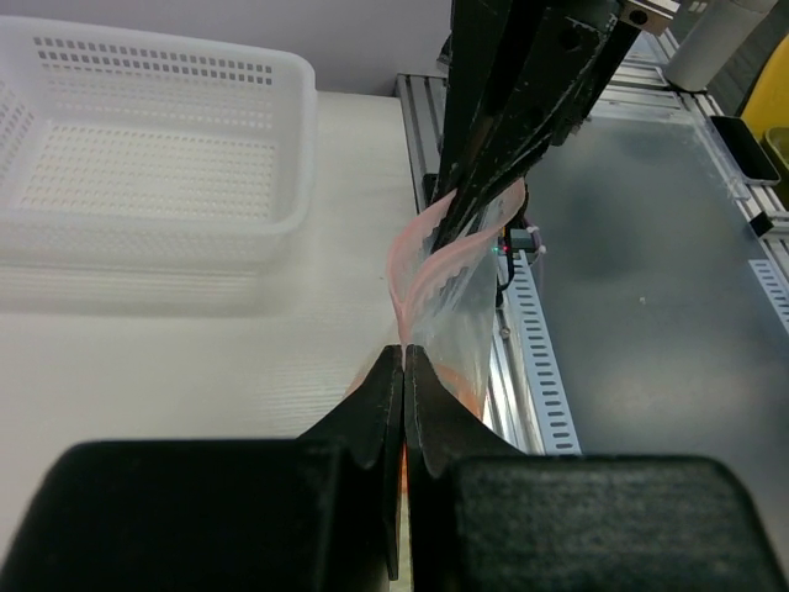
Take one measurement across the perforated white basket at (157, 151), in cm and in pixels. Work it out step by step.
Physical size ≈ 26.1 cm
Edge pixels: (152, 269), (159, 34)
Apparent size = √((159 − 152)² + (269 − 34)²) = 235 px
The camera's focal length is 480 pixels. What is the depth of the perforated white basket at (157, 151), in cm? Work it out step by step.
Distance from the camera = focal length × physical size / apparent size = 480 × 26.1 / 235 = 53.3 cm
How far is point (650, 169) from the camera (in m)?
0.739
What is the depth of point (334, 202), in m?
0.592
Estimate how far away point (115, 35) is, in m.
0.517
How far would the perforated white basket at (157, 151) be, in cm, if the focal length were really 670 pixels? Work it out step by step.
Distance from the camera = focal length × physical size / apparent size = 670 × 26.1 / 235 = 74.4 cm
